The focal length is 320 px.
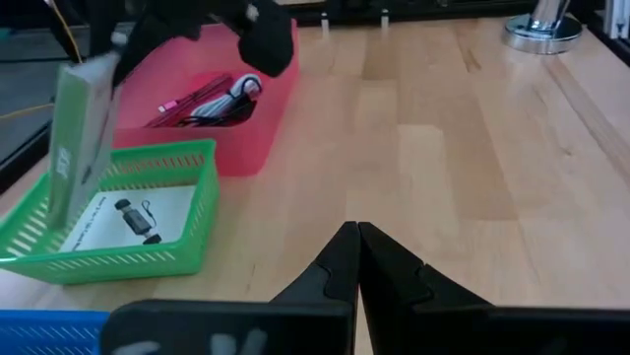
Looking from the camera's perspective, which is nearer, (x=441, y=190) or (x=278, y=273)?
(x=278, y=273)

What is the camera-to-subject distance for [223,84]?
46.2 cm

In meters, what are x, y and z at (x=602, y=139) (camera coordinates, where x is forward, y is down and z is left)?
(0.316, -0.041, -0.285)

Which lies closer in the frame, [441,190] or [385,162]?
[441,190]

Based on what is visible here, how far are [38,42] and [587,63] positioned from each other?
14.950ft

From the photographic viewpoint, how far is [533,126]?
0.339m

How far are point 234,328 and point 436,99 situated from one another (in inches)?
16.04

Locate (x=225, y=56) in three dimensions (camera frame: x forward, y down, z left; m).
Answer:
(0.491, -0.192, 0.142)

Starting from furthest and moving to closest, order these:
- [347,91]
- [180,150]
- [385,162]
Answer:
[347,91], [385,162], [180,150]

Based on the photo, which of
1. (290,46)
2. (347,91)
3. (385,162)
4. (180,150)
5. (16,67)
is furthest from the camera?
(16,67)

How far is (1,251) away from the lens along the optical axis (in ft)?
0.744

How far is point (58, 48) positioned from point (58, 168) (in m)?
4.026

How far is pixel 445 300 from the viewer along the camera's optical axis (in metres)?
0.057

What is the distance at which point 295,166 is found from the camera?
331mm

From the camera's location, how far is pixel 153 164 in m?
0.293

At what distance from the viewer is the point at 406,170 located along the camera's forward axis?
31.2cm

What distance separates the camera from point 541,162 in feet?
0.992

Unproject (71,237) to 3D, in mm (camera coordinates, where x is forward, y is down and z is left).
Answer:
(269, 48, 210)

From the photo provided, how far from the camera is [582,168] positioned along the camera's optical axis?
292mm

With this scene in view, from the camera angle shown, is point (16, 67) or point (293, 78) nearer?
point (293, 78)

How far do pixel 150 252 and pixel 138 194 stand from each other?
4.04 inches

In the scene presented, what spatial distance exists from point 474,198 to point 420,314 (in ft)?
0.852

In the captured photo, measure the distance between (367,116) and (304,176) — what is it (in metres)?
0.119
